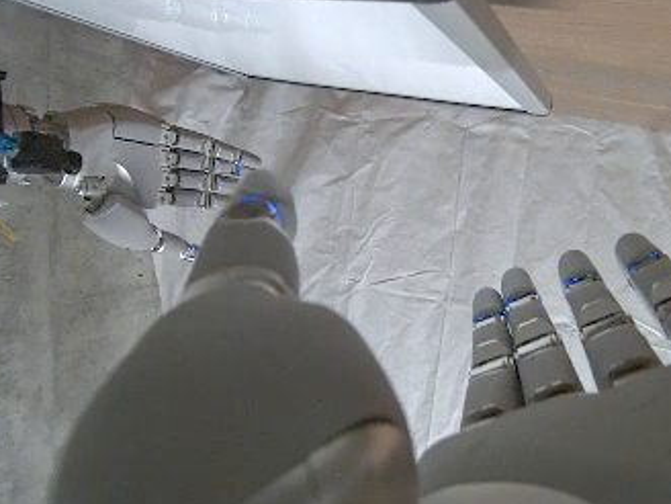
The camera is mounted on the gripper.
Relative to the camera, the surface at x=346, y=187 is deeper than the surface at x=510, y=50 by 71.7 centimetres.
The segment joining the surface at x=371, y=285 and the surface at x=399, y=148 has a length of 24.8 centimetres.
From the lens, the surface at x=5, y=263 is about 100.8 centimetres away.
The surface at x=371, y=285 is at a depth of 90.2 centimetres.
